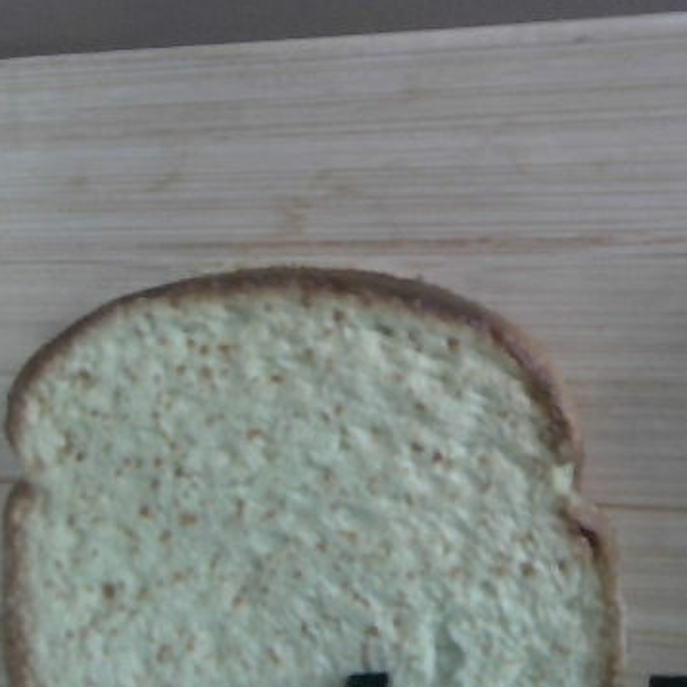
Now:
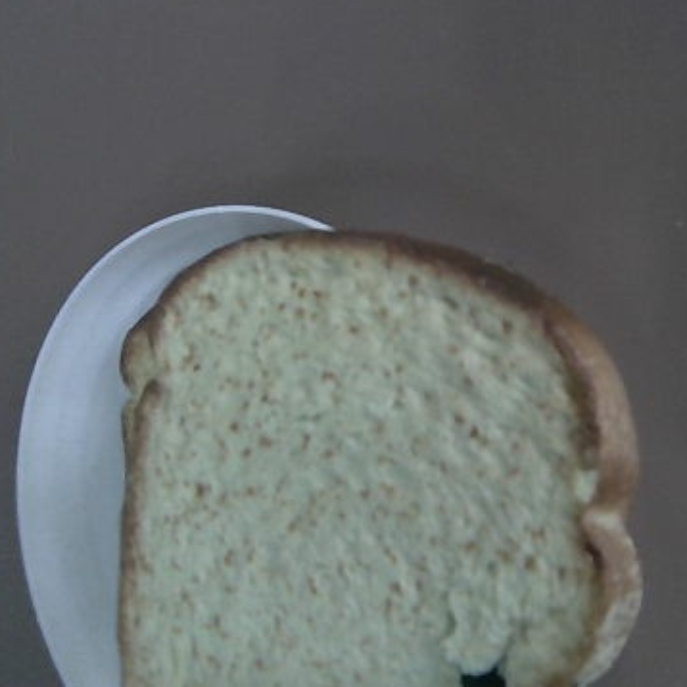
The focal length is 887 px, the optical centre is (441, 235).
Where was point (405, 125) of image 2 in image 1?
out of view
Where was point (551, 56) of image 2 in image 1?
out of view
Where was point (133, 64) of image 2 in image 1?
out of view
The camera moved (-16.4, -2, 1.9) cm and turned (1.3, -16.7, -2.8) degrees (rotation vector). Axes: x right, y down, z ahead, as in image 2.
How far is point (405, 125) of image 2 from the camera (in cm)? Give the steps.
In image 1: out of view, so can't triangulate
Depth by eye ≈ 27.2 cm
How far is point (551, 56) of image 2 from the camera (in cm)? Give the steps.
In image 1: out of view, so can't triangulate
Depth by eye ≈ 25.0 cm
